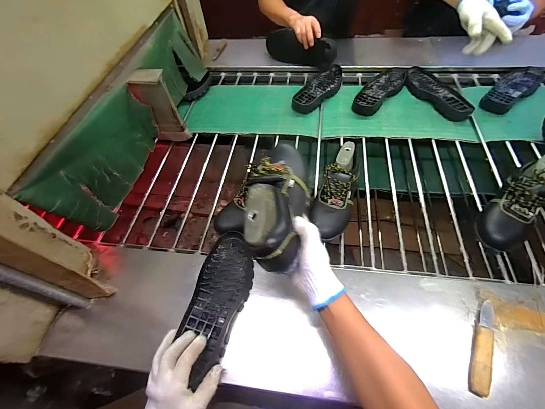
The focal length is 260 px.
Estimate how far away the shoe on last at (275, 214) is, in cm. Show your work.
Opposite edges: (279, 143), (273, 272)
Actual size parallel to the image plane ~ 22.8 cm
Size in pixels = sqrt((279 - 273)**2 + (272 - 143)**2) = 129 px
Distance from the camera = focal length * actual size / size in pixels = 260 * 22.8 / 129 = 46.0 cm
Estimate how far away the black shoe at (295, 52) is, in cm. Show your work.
Opposite edges: (266, 40), (336, 57)
Actual size parallel to the image plane ~ 28.3 cm
Size in pixels = sqrt((336 - 266)**2 + (57 - 40)**2) = 72 px
Distance from the camera = focal length * actual size / size in pixels = 260 * 28.3 / 72 = 102.2 cm
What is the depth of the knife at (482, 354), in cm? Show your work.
Opposite edges: (486, 299), (479, 397)
Actual size parallel to the image plane ~ 17.5 cm
Size in pixels = sqrt((486 - 479)**2 + (397 - 299)**2) = 98 px
Distance from the camera = focal length * actual size / size in pixels = 260 * 17.5 / 98 = 46.4 cm
